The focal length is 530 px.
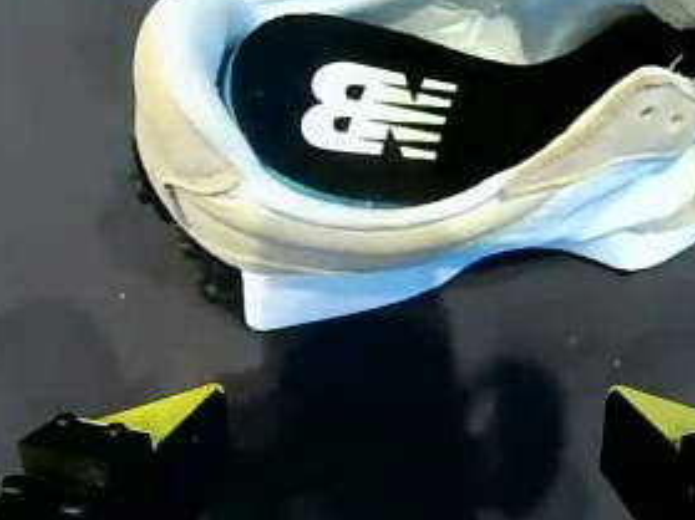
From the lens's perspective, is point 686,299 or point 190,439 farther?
point 686,299

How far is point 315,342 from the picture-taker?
0.655ft

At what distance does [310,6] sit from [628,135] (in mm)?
93

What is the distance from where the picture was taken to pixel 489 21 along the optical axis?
0.165 m

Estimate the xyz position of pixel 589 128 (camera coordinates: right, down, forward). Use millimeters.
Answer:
(52, -28, 102)

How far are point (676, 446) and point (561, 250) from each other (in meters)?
0.145

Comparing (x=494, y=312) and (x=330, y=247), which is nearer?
(x=330, y=247)

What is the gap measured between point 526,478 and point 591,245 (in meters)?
0.095

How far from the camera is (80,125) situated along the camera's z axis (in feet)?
0.738

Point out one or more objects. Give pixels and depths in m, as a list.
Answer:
- black insole (511, 80): 0.160 m

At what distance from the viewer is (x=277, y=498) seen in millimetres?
186

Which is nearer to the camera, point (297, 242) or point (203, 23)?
point (203, 23)

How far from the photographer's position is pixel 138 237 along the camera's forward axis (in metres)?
0.211

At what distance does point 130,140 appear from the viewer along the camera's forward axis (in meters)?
0.222

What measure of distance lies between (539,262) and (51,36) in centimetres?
27.5

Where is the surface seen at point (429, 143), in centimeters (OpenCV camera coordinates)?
(2.3, -3.3, 14.6)

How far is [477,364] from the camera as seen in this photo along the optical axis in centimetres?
19.5

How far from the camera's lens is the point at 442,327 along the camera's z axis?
0.653ft
